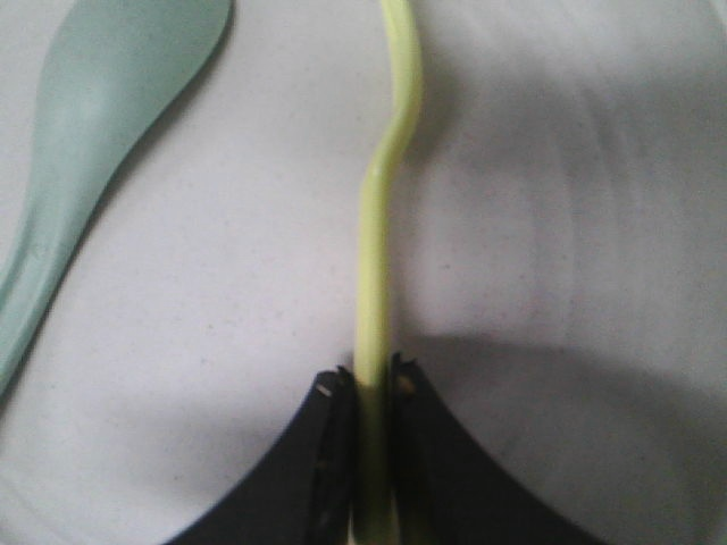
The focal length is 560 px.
Input: Depth comparison between the point at (399, 374) and the point at (22, 386): which is farther?
1) the point at (399, 374)
2) the point at (22, 386)
Output: 2) the point at (22, 386)
Input: Calculate the distance from the point at (331, 494) to the point at (399, 374).
1) 2.2 in
2) 6.0 in
3) 1.3 in
4) 3.6 in
Output: 3) 1.3 in
Input: What is the depth value of the point at (131, 349)?
1) 9.0 in
2) 5.4 in
Output: 2) 5.4 in
Input: how far between the point at (22, 386) and the point at (701, 262)
1) 1.9 in
2) 6.4 in
3) 1.0 in
4) 3.5 in
Output: 2) 6.4 in
Input: what depth is the point at (701, 262) at
1) 11.0 in
2) 5.0 in
3) 7.4 in
Output: 2) 5.0 in
